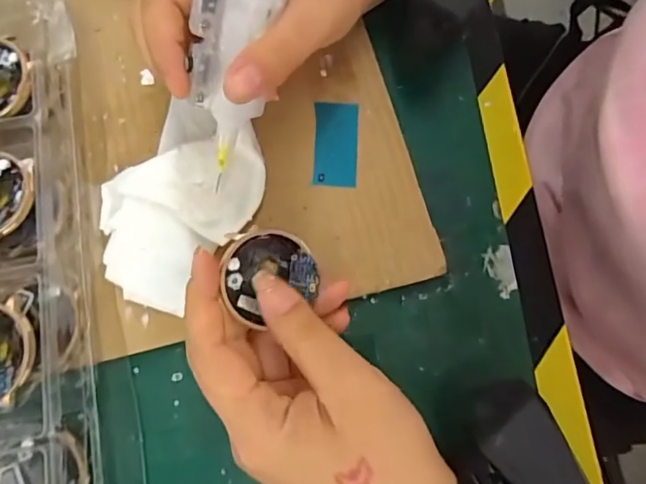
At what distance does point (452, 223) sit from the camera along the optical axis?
0.291 m

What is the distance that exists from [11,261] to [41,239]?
0.056ft

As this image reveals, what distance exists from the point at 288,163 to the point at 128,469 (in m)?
0.175

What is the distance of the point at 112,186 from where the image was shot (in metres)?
0.254

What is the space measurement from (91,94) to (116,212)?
0.253 feet

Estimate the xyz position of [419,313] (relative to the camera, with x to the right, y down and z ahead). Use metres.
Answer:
(0.049, 0.037, 0.279)

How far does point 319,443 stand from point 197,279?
0.077 meters

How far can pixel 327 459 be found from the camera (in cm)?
19.2

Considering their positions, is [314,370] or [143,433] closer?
[314,370]

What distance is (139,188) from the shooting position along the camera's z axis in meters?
0.250

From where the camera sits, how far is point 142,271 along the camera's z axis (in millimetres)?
248

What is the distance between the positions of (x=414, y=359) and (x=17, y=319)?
0.194 metres

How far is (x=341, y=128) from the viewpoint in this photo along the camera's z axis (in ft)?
0.932

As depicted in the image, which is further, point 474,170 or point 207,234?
point 474,170

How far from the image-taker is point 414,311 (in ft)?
0.915

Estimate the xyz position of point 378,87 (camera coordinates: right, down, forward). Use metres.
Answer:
(0.031, -0.088, 0.287)

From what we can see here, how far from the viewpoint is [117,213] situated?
24.9cm

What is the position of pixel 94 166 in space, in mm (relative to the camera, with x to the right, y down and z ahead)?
(-124, -42, 264)

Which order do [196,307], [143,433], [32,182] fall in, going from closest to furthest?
[196,307] < [32,182] < [143,433]

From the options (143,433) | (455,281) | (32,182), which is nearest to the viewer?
(32,182)

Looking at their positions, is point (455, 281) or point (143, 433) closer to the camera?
point (143, 433)

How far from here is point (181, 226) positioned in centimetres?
25.2
